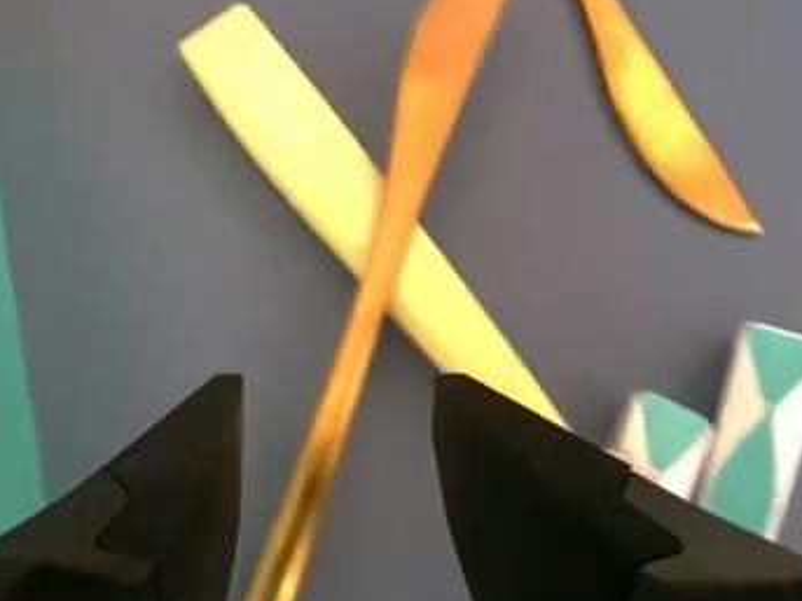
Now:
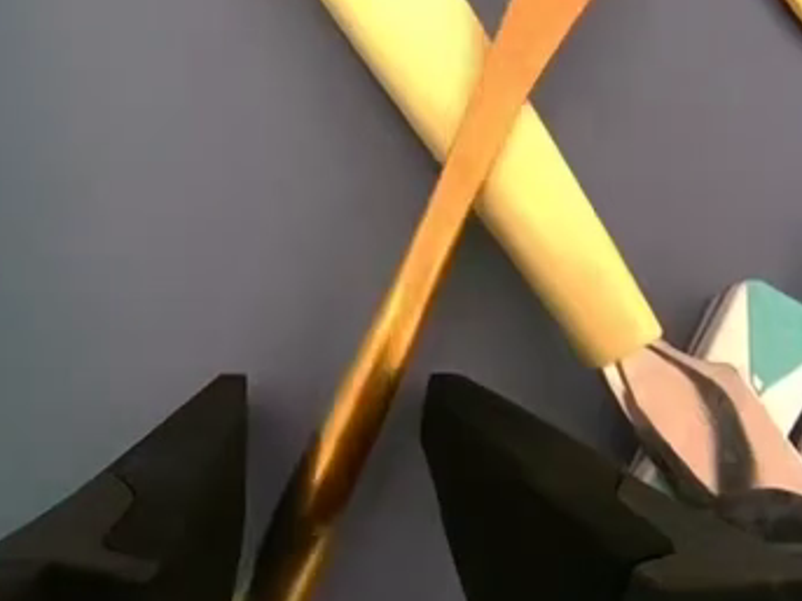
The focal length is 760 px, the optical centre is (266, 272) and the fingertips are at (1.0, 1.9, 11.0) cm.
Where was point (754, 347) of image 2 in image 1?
[650, 444]
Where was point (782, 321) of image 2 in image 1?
[668, 422]
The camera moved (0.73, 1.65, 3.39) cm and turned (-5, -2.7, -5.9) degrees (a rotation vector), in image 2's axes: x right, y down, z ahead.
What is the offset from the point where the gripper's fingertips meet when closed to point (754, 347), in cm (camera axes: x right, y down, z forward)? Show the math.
Match in image 1: (650, 444)
Lens distortion: small
Corrected for the turn = (650, 444) rotated by (5, 2.7, 5.9) degrees = (672, 419)
Disparity in x = 672 - 754 = -82 px
Pixels from centre = 672 - 266 = 406 px
Depth = (focal length · move right - pixels from centre · move ahead) / disparity = (760 · 0.73 - 406 · 3.39) / (-82) = (554.8 - 1376.34) / (-82) = -821.54 / (-82) = 10.0 cm
Right of the camera = (x - centre x) · depth / focal length = (754 - 266) · 10.0 / 760 = 6.4 cm
Down from the camera = (y - centre y) · depth / focal length = (347 - 272) · 10.0 / 760 = 1.0 cm
From the fingertips = (right, down, depth) - fingertips = (6.4, 1.0, 10.0) - (1.0, 1.9, 11.0) = (5.4, -0.9, -1.0) cm
Between the fingers? no
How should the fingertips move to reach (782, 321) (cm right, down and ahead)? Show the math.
Match in image 1: (668, 422)
Lens distortion: small
Corrected for the turn = (668, 422) rotated by (5, 2.7, 5.9) degrees = (694, 400)
Disparity in x = 694 - 782 = -88 px
Pixels from centre = 694 - 266 = 428 px
Depth = (focal length · move right - pixels from centre · move ahead) / disparity = (760 · 0.73 - 428 · 3.39) / (-88) = (554.8 - 1450.92) / (-88) = -896.12 / (-88) = 10.2 cm
Right of the camera = (x - centre x) · depth / focal length = (782 - 266) · 10.2 / 760 = 6.9 cm
Down from the camera = (y - centre y) · depth / focal length = (321 - 272) · 10.2 / 760 = 0.7 cm
From the fingertips = (right, down, depth) - fingertips = (6.9, 0.7, 10.2) - (1.0, 1.9, 11.0) = (5.9, -1.2, -0.8) cm
Between the fingers? no
